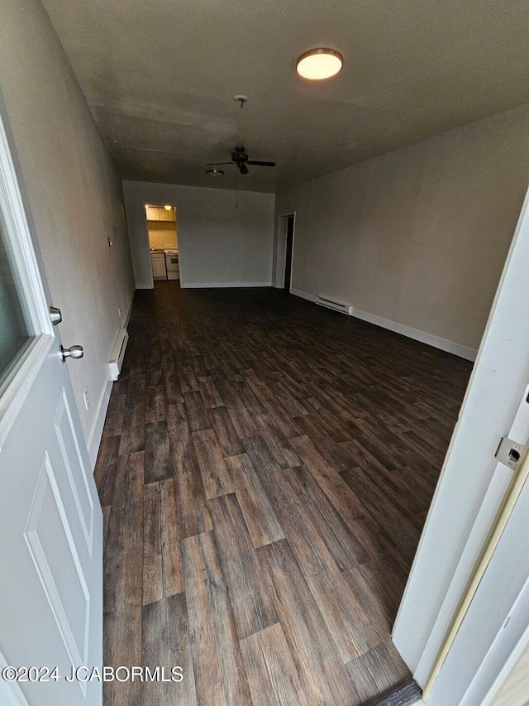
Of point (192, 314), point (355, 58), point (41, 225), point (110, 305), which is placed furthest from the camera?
point (192, 314)

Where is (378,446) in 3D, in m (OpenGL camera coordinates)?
(0.79, -0.65, -2.06)

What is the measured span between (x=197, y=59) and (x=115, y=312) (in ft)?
8.37

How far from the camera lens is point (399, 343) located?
4164mm

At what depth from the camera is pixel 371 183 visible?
4695 millimetres

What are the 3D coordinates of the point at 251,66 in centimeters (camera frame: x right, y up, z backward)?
(-10, 225, -234)

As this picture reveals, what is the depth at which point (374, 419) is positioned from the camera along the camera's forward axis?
238cm

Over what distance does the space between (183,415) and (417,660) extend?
185 cm

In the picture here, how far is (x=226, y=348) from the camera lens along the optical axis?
3.80 meters

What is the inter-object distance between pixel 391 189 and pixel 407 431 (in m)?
3.76

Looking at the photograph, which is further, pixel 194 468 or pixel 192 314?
pixel 192 314

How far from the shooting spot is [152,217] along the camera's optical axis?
977cm

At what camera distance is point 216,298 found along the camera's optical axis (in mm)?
6875

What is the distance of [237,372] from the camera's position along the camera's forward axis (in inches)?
123

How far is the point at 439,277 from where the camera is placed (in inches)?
150

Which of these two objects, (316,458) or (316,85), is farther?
(316,85)

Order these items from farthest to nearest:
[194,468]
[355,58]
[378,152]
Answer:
[378,152], [355,58], [194,468]

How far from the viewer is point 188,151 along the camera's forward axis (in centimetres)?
452

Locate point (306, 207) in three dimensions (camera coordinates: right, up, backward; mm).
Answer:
(910, 3171, -6484)

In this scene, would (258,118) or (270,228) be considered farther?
(270,228)

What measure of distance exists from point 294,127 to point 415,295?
8.71ft

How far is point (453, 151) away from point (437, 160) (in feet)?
0.66

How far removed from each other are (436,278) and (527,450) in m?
3.92
